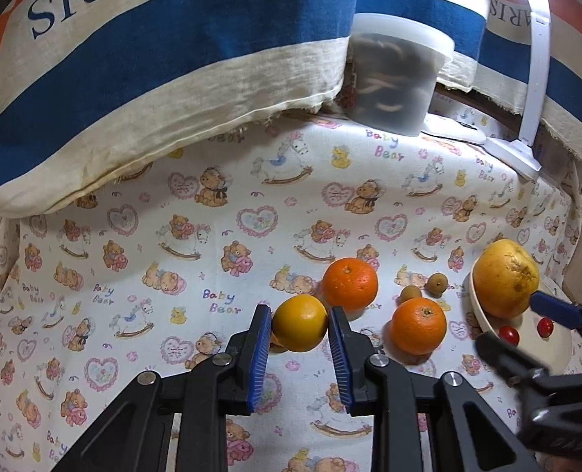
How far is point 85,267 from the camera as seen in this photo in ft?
0.67

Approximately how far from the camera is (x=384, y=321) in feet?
0.69

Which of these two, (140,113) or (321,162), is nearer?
(140,113)

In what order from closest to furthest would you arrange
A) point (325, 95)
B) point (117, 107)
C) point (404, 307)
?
point (117, 107) → point (325, 95) → point (404, 307)

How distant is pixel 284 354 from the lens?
0.18 metres

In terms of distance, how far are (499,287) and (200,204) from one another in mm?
295

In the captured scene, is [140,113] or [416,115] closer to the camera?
[140,113]

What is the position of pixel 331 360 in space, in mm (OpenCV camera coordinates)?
(31, 97, 177)

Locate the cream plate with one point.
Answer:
(560, 355)

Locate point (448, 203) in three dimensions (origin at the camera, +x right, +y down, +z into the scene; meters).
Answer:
(0.167, -0.036, 0.228)

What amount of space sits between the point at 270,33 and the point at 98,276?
0.888ft

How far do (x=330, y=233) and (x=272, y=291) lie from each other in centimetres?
7.7

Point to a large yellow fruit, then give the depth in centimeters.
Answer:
[505, 279], 17.7 centimeters

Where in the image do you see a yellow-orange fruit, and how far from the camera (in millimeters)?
(300, 322), 108 millimeters

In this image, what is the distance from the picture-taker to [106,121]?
0.377 feet

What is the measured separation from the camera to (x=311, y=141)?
184 millimetres

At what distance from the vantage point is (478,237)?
26.1 cm

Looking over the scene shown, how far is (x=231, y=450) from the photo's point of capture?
4.47 inches

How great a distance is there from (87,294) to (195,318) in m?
0.14

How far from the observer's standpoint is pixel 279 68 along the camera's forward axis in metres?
0.12
